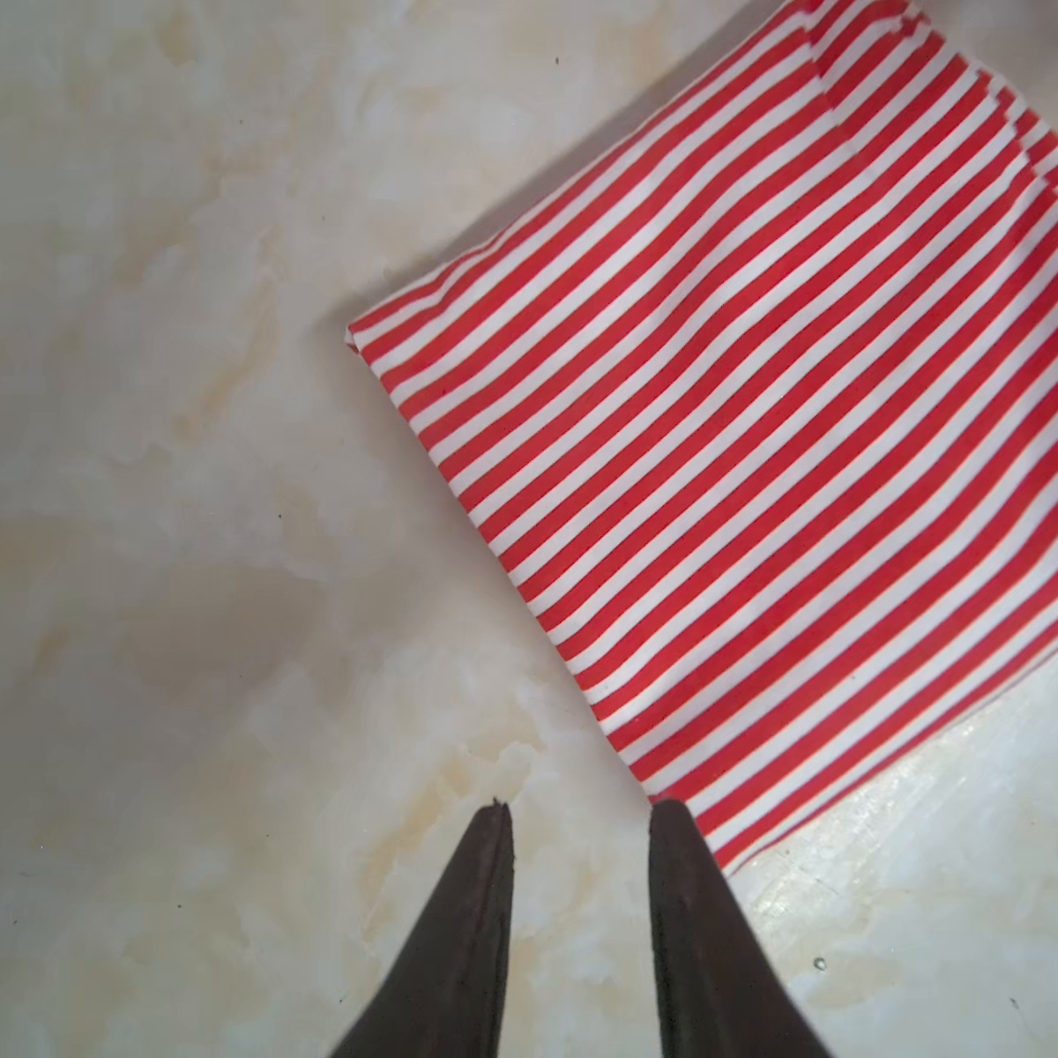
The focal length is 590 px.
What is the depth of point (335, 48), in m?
0.198
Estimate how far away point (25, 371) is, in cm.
19.8
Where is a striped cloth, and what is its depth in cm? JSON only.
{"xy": [826, 416], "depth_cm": 17.3}
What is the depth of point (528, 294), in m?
0.176
